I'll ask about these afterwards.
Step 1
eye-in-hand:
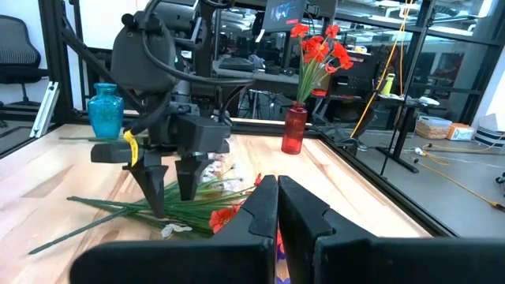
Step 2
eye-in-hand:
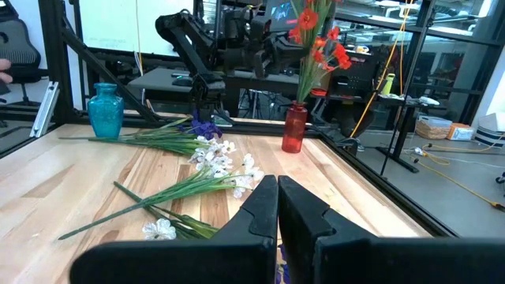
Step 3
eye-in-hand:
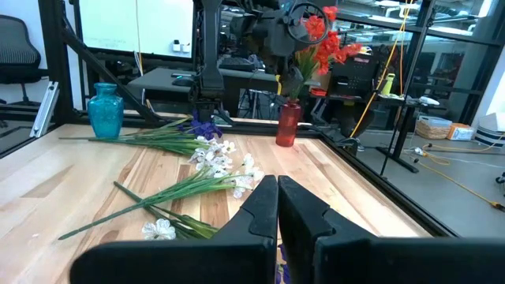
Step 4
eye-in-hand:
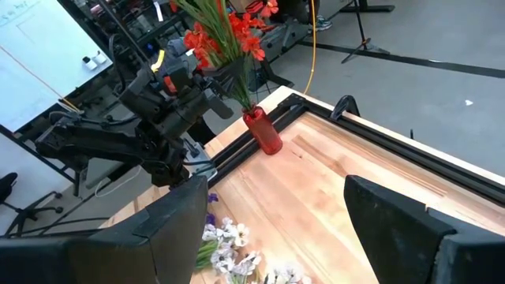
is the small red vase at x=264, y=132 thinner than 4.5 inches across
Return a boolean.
true
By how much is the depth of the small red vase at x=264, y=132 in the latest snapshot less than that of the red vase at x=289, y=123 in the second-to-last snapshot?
5.3 inches
